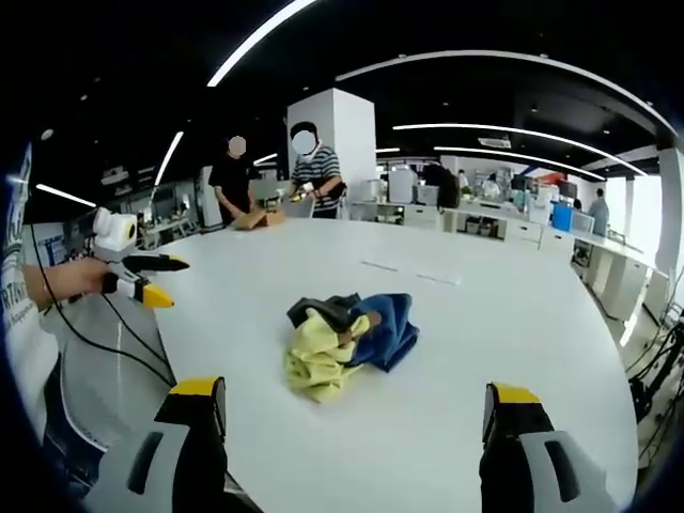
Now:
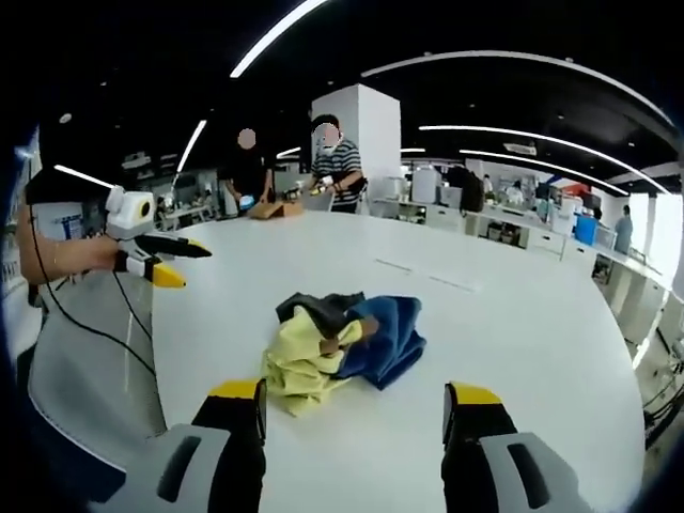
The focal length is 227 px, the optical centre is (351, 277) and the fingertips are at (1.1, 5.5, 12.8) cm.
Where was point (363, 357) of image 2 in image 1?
[370, 346]
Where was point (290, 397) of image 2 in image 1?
[315, 385]
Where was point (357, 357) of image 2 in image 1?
[365, 346]
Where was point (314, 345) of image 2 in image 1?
[333, 338]
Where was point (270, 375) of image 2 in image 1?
[293, 369]
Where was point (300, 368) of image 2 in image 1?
[321, 359]
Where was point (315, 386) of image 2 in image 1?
[335, 374]
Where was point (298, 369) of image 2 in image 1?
[320, 360]
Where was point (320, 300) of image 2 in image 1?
[324, 302]
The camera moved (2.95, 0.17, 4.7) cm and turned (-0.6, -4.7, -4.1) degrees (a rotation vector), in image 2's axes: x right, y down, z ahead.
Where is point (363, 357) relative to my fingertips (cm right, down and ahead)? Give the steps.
In image 1: (370, 346)
Lens distortion: small
Corrected for the turn = (370, 346) rotated by (0.6, 4.7, 4.1) degrees = (384, 346)
Parallax in x = 384 - 363 = 21 px
Pixels from centre = 384 - 351 = 33 px
Depth = (focal length * move right - pixels from centre * move ahead) / parallax = (227 * 2.95 - 33 * 4.7) / 21 = (669.65 - 155.1) / 21 = 514.55 / 21 = 24.5 cm
Right of the camera ≈ 1.4 cm
Down from the camera ≈ 8.9 cm
From the fingertips = (right, down, depth) - fingertips = (1.4, 8.9, 24.5) - (1.1, 5.5, 12.8) = (0.3, 3.4, 11.7) cm
Is that point where the fingertips would close? no
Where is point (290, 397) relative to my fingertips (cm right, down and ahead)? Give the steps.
In image 1: (315, 385)
Lens distortion: significant, but it mostly cancels in the depth
Corrected for the turn = (315, 385) rotated by (0.6, 4.7, 4.1) degrees = (327, 379)
Parallax in x = 327 - 290 = 37 px
Pixels from centre = 327 - 351 = -24 px
Depth = (focal length * move right - pixels from centre * move ahead) / parallax = (227 * 2.95 - (-24) * 4.7) / 37 = (669.65 - (-112.8)) / 37 = 782.45 / 37 = 21.1 cm
Right of the camera ≈ -6.5 cm
Down from the camera ≈ 12.6 cm
From the fingertips = (right, down, depth) - fingertips = (-6.5, 12.6, 21.1) - (1.1, 5.5, 12.8) = (-7.6, 7.1, 8.3) cm
Is that point where the fingertips would close? no
